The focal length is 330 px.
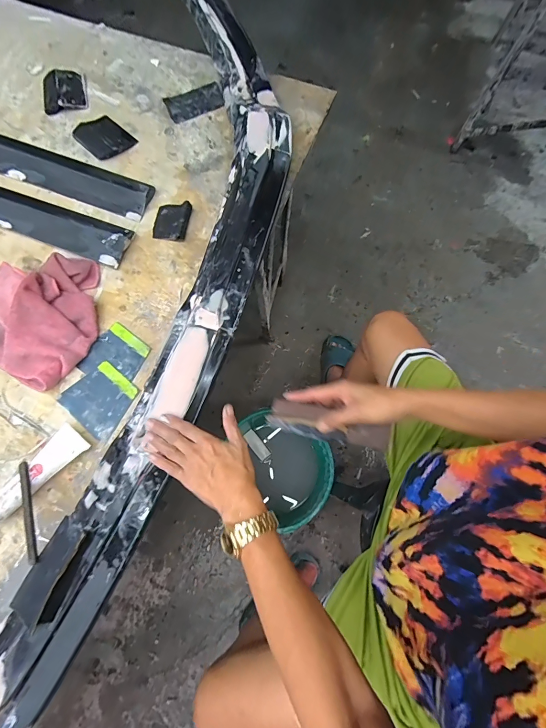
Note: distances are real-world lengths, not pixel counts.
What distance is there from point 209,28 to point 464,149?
115.8 centimetres

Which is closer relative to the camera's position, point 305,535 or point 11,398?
point 11,398

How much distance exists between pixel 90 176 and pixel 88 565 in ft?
2.137

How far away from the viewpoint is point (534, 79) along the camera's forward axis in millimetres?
1448

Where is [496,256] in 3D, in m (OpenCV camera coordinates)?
(0.842, -0.407, 1.249)

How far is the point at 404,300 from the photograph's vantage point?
1211mm

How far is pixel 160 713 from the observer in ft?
2.790

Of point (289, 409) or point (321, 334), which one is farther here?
point (321, 334)

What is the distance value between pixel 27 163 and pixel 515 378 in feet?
4.677

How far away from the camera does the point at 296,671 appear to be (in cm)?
29.0

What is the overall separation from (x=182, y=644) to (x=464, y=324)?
1.326 m

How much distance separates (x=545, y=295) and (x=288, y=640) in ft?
4.609

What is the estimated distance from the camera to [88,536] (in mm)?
429

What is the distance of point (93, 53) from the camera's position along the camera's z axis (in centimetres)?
72.9

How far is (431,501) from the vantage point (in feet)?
1.387

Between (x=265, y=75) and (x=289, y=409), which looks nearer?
(x=289, y=409)

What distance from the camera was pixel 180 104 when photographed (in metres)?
0.686

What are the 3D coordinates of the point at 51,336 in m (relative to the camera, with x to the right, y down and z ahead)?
(-0.357, -0.044, 0.533)

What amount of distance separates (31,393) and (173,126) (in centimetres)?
57.8

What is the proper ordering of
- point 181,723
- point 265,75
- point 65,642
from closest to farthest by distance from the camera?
point 65,642 → point 265,75 → point 181,723

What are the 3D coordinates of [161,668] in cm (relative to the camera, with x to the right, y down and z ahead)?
(-29.8, 81.4, 88.5)

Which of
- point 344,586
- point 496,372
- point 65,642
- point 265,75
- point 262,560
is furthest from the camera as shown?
point 496,372

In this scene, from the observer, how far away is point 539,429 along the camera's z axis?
1.213 feet
